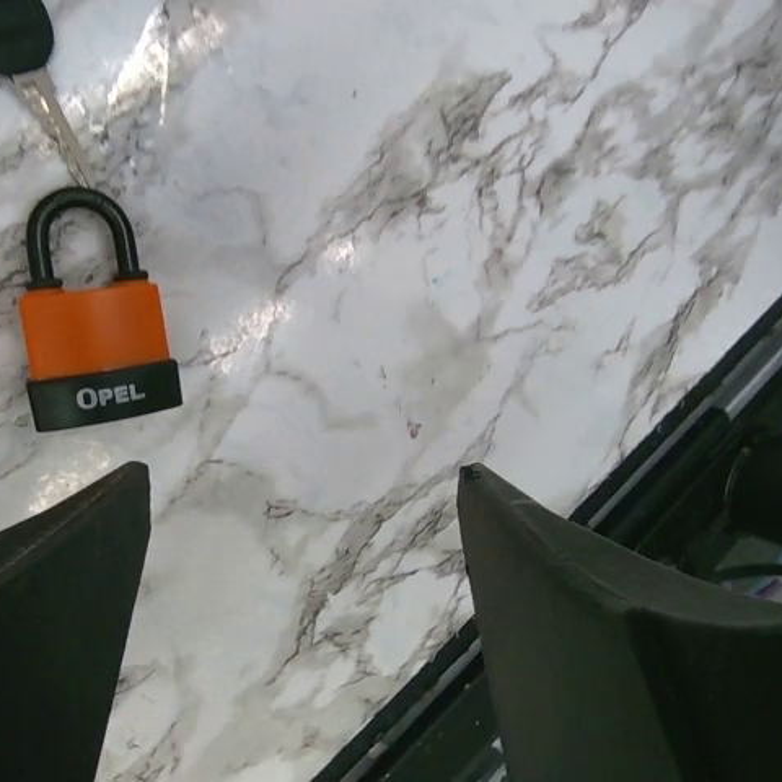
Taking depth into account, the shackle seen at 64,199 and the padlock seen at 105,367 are 5.3 cm apart.
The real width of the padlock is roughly 4.1 cm.
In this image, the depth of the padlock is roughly 19.7 cm.
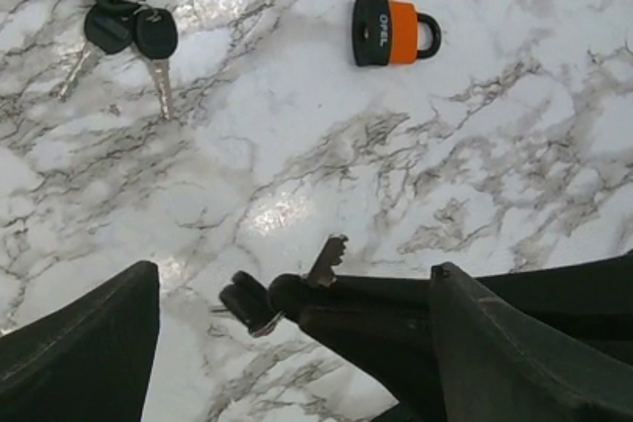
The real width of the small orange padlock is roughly 4.1 cm.
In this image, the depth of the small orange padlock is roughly 40.4 cm.
